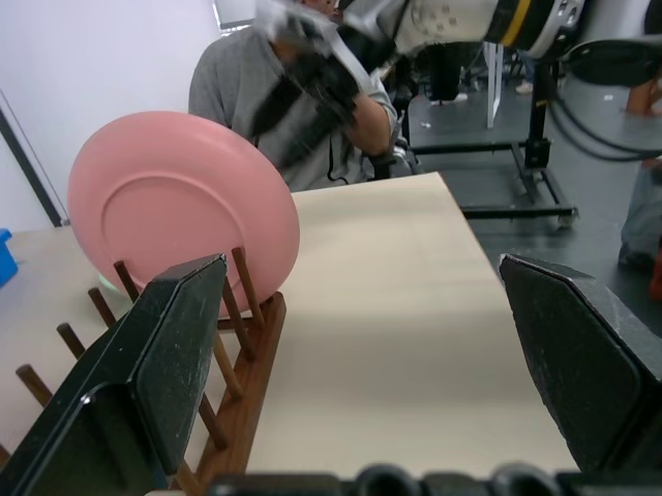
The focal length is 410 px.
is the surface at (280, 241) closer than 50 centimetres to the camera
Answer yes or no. Yes.
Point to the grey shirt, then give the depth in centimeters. (222, 88), 88.1 centimetres
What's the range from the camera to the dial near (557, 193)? I can't tell, because I don't see any dial.
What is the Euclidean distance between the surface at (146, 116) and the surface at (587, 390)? 33.5 centimetres.
